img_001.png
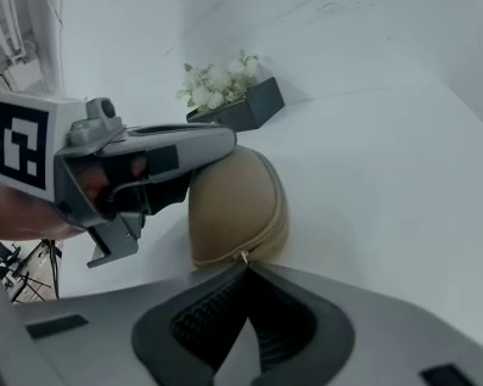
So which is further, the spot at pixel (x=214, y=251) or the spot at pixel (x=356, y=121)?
The spot at pixel (x=356, y=121).
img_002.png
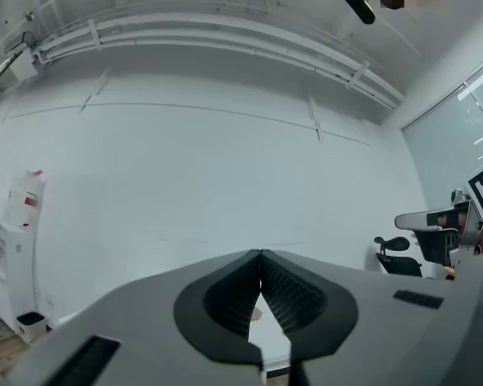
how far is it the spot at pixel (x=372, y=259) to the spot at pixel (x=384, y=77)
~2668 mm.
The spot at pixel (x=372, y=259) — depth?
~1060 mm.
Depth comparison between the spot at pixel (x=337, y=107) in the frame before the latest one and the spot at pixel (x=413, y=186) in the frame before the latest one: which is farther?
The spot at pixel (x=337, y=107) in the frame before the latest one.
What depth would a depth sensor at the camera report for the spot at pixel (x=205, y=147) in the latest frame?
~1107 mm.
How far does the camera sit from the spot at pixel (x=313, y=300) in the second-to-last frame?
~68 mm.
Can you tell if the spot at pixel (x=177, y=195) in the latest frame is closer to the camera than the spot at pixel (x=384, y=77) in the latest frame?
Yep.
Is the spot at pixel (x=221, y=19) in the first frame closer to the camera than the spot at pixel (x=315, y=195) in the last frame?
Yep.
